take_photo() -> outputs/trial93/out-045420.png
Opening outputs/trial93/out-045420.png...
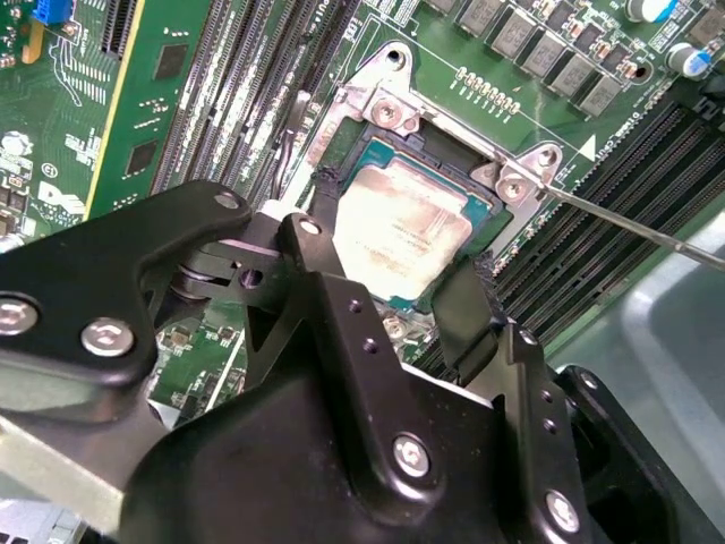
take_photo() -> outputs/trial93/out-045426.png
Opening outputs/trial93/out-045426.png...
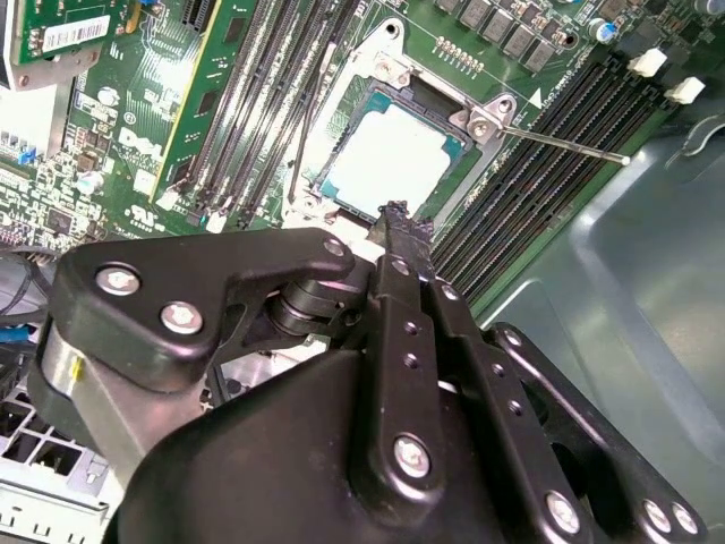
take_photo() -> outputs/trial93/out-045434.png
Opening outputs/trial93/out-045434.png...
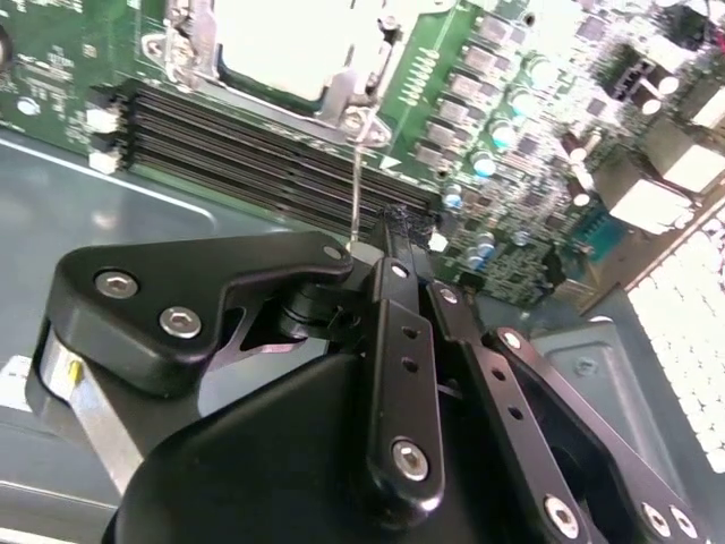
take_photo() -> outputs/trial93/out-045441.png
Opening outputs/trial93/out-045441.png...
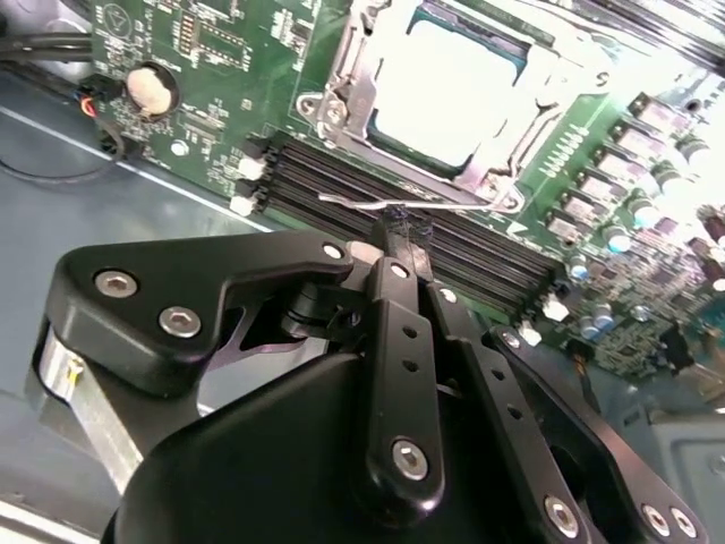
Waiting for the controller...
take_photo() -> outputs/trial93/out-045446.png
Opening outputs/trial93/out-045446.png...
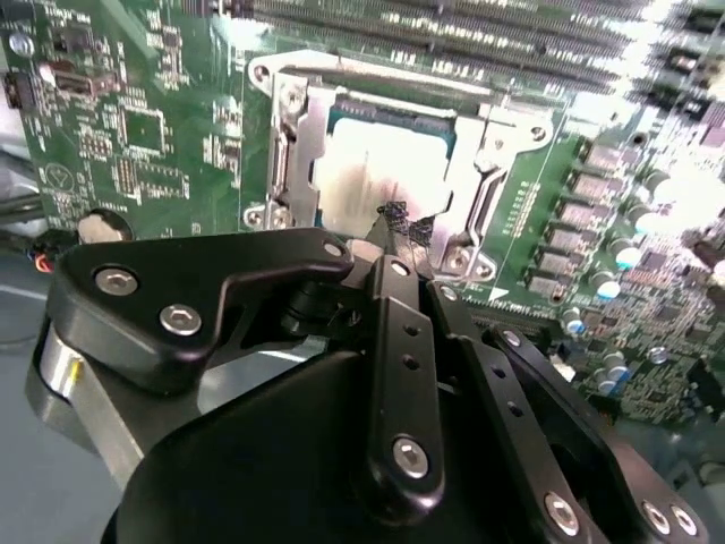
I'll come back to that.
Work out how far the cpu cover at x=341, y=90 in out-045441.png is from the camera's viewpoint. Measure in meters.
The cpu cover at x=341, y=90 in out-045441.png sits about 0.172 m away.
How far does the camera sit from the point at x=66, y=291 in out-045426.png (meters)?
Close to 0.065 m.
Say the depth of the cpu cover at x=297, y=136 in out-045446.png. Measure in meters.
About 0.154 m.
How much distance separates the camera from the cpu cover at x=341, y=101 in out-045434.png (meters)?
Looks like 0.174 m.
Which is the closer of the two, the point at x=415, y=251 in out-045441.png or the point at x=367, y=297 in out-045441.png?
Should be the point at x=367, y=297 in out-045441.png.
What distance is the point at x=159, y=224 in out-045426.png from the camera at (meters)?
About 0.229 m from the camera.
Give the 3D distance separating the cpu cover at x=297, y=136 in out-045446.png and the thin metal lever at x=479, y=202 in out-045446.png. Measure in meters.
My estimate is 0.068 m.
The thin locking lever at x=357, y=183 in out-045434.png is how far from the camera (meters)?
I'd say 0.203 m.
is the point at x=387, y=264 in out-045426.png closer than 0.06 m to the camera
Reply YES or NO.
NO.
